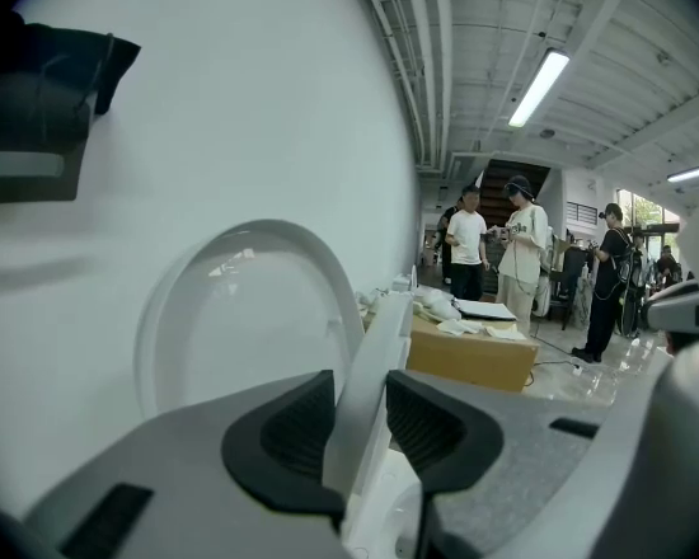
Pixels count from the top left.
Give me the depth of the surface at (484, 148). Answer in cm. Somewhere near 243 cm.
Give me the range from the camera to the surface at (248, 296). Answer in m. 0.20 m or so.
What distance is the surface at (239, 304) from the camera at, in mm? Its depth is about 188 mm.
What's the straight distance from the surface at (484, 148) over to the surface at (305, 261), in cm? I'd say 387 cm.
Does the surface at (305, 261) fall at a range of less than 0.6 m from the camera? yes
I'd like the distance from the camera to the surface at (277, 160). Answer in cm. I'd say 39 cm.
